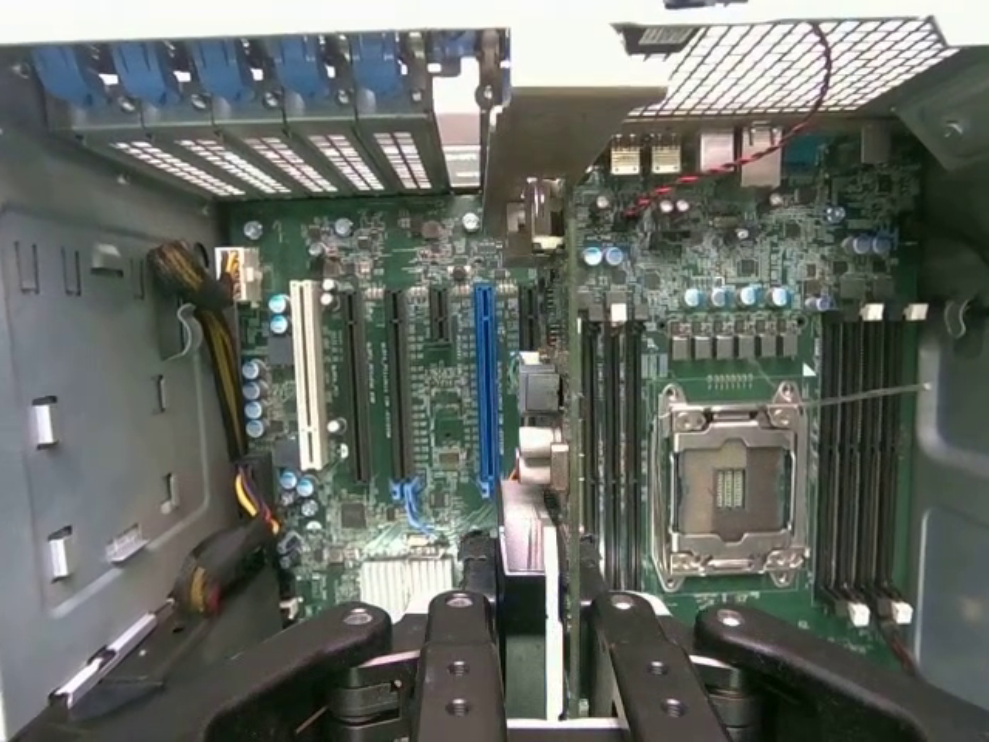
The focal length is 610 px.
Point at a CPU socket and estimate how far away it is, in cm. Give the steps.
Pixel: (730, 462)
Endpoints: (727, 404), (731, 574)
Apparent size = sqrt((731 - 727)^2 + (574 - 404)^2) = 170 px
Physical size ≈ 8.4 cm
Distance from the camera = focal length * physical size / apparent size = 610 * 8.4 / 170 = 30.1 cm
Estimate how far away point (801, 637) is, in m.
0.096
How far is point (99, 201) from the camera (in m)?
0.194
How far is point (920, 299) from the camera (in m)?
0.286
